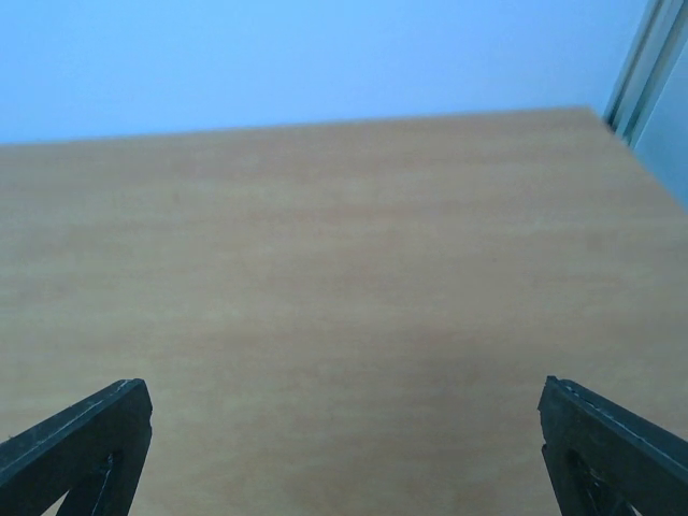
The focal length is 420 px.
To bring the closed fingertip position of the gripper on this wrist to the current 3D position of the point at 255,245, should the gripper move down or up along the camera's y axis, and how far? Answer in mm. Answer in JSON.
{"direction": "up", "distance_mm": 41}

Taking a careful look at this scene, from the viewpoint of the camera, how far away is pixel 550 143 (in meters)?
0.394

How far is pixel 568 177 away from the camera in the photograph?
1.162ft

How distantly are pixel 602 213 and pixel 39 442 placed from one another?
360 mm

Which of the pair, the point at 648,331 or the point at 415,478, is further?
the point at 648,331

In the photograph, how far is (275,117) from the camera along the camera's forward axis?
0.454 m

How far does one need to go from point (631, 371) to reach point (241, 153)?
0.358m

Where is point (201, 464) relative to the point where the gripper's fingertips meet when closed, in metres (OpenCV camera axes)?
(-0.069, 0.069, 0.110)

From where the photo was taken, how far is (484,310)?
10.32 inches

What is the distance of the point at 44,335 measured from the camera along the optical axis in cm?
26.9

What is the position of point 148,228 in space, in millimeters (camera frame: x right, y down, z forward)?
(-155, -21, 341)

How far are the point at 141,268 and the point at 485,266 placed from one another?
0.246m

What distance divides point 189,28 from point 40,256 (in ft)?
0.790

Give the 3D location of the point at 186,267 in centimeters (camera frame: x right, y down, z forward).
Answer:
(-11.2, 0.9, 30.6)

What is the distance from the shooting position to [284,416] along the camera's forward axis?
22.1 cm

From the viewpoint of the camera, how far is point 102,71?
1.370ft

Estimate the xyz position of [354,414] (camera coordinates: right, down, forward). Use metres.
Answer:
(0.007, 0.083, 0.220)

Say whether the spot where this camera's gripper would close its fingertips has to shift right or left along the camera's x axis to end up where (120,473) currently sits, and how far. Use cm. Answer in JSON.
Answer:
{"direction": "left", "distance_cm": 4.5}

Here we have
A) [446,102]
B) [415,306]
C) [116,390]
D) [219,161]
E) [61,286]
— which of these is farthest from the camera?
[446,102]

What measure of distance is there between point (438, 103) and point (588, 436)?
41.8 centimetres

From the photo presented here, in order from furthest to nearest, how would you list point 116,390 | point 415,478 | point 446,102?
point 446,102 → point 415,478 → point 116,390

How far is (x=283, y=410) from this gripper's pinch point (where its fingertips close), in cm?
14.1

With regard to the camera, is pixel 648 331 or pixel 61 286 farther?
pixel 61 286

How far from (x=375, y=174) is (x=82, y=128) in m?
0.333

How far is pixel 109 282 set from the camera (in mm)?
300

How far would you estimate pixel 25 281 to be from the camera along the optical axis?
1.002ft
